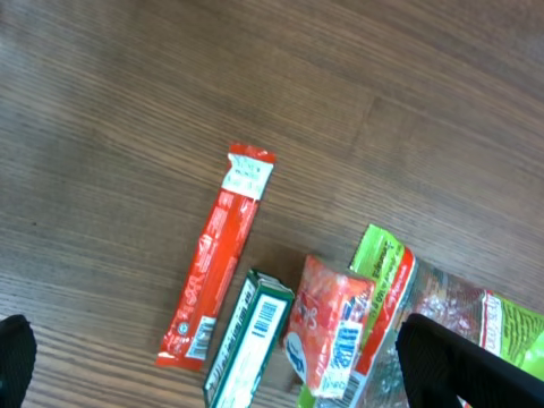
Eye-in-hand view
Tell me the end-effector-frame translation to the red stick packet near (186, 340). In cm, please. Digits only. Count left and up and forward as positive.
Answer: 2.0, -11.4, 10.7
